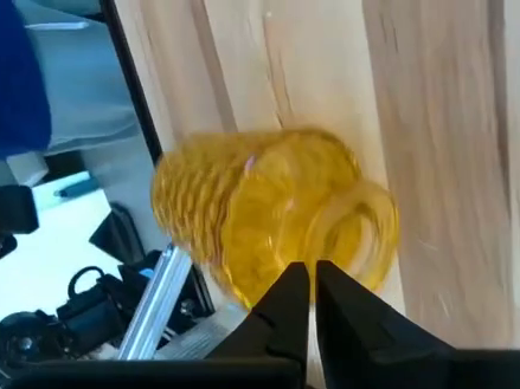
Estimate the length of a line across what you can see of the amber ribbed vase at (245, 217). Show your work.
Real size ≈ 10.5 cm
Edge pixels: (165, 230), (391, 196)
Size in pixels = √((391 − 165)² + (230 − 196)²) = 229 px
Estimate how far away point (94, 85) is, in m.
0.592
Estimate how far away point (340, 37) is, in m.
0.145
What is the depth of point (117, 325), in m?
0.493
